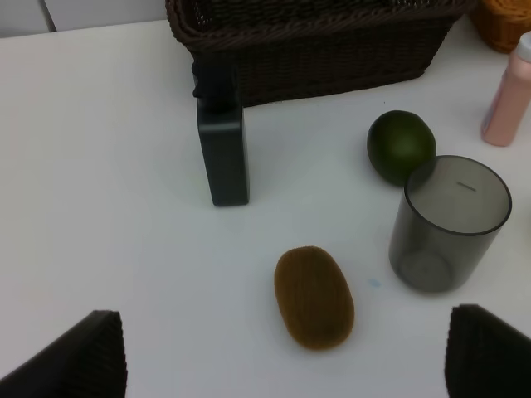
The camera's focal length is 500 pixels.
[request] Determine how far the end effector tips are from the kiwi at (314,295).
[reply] 246 mm
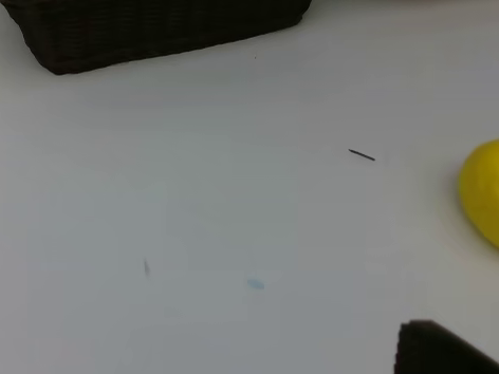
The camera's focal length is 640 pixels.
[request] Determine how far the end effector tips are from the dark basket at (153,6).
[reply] 406 mm
